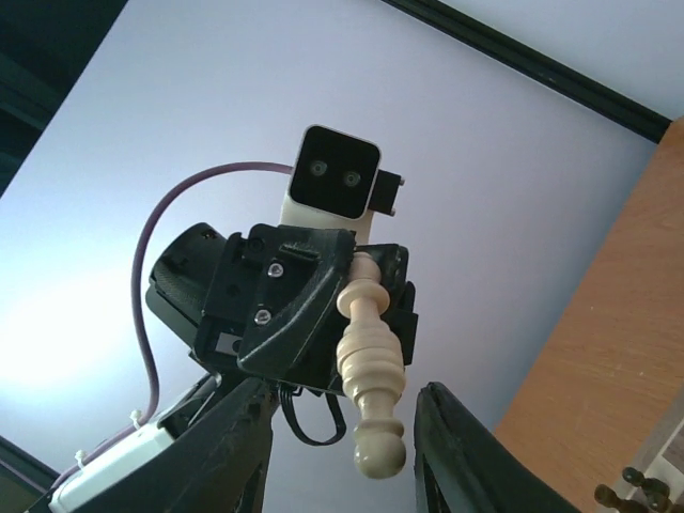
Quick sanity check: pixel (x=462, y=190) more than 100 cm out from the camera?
No
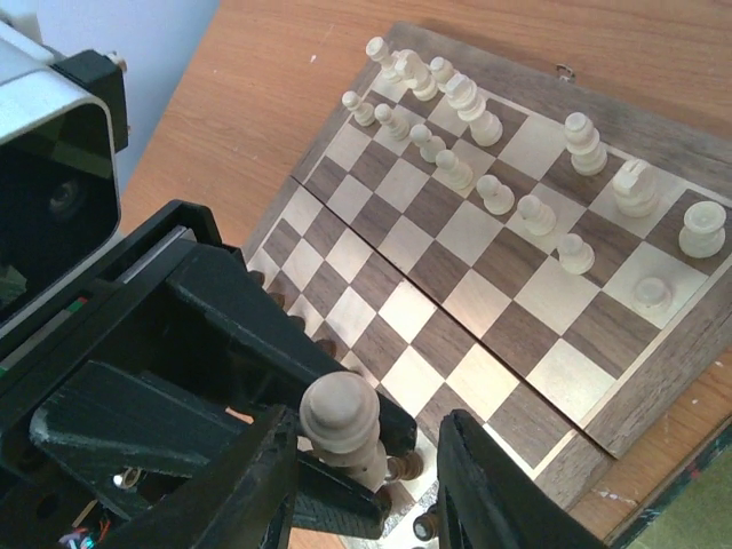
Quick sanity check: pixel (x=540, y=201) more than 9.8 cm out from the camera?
Yes
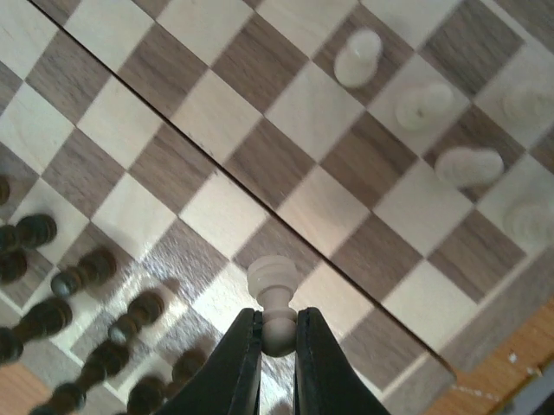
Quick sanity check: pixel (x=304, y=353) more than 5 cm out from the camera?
Yes
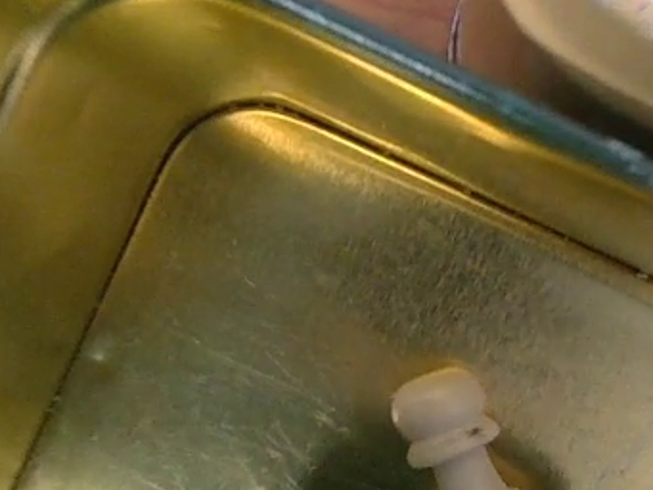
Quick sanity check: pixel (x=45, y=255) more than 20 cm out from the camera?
No
